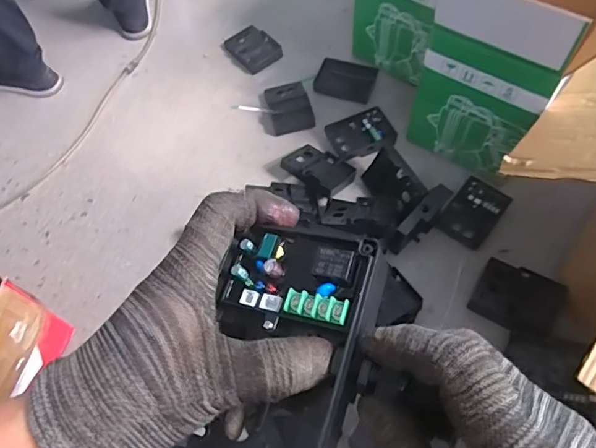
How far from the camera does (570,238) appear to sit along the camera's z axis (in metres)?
0.817

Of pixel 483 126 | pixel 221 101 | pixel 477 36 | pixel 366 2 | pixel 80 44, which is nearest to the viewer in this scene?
pixel 477 36

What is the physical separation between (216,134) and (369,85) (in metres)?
0.346

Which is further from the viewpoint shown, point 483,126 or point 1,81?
point 1,81

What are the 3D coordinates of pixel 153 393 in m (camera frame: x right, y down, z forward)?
(-0.061, 0.072, 0.204)

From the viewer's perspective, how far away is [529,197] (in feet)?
2.809

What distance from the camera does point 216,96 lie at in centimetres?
103.9

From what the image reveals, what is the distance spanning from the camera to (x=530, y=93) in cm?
70.9

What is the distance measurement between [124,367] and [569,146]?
63.5cm

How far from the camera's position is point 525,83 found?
703mm

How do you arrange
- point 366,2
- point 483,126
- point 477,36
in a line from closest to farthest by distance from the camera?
1. point 477,36
2. point 483,126
3. point 366,2

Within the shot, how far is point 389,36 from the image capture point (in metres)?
0.961

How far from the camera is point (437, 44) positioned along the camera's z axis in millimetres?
743

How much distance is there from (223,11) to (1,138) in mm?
573

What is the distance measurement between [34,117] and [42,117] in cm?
1.6

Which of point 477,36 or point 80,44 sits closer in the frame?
point 477,36

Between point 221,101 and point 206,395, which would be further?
point 221,101

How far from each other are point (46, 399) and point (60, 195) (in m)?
0.835

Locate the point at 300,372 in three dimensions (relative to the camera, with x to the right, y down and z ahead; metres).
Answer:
(0.001, 0.067, 0.216)

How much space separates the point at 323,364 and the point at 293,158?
73.0cm

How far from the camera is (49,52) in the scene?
3.647 feet

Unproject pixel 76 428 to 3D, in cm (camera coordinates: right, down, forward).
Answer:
(-9.1, 8.4, 19.7)

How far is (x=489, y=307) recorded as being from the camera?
768 mm
